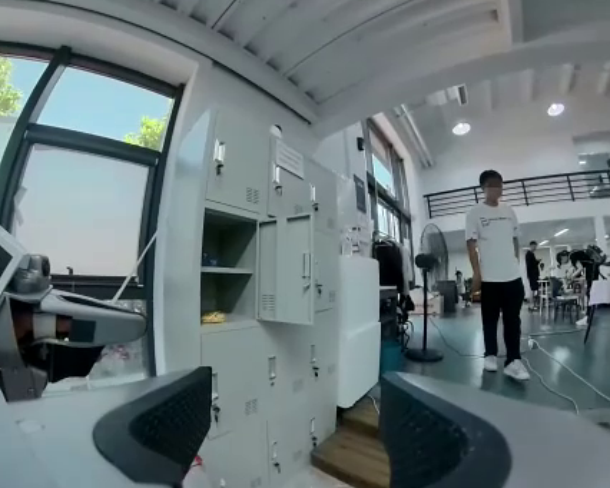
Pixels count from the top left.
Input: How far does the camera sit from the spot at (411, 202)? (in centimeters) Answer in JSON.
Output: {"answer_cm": 532.4}
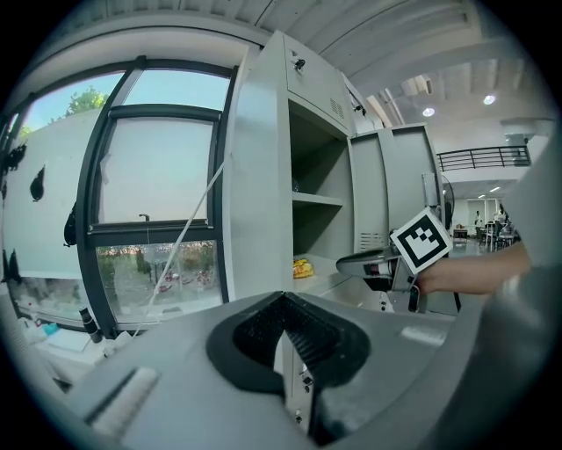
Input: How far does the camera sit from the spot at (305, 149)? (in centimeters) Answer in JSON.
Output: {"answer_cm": 49.4}
